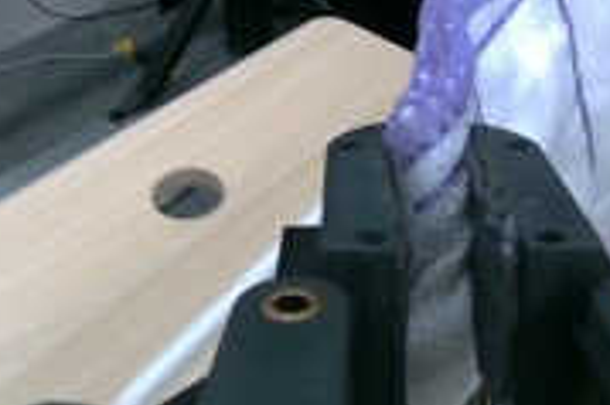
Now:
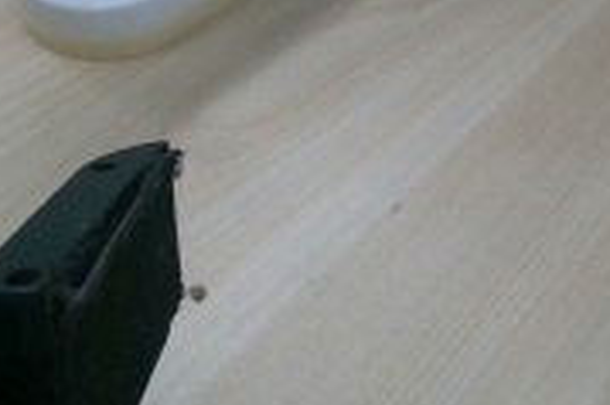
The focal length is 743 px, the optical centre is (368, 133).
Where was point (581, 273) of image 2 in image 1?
out of view
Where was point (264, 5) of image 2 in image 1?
out of view
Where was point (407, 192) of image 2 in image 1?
out of view
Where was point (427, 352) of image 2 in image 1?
out of view
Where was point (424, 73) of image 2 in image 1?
out of view
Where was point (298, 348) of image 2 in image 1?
out of view
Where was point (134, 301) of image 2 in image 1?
on the gripper
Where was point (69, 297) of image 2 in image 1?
on the gripper
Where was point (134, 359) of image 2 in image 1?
on the gripper
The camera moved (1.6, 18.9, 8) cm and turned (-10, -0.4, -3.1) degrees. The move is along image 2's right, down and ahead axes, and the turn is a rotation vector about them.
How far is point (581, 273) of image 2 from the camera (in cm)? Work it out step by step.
Same point in image 1: out of view, so can't triangulate
Depth ≈ 22.7 cm
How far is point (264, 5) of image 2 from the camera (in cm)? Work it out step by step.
Same point in image 1: out of view, so can't triangulate
Depth ≈ 28.6 cm
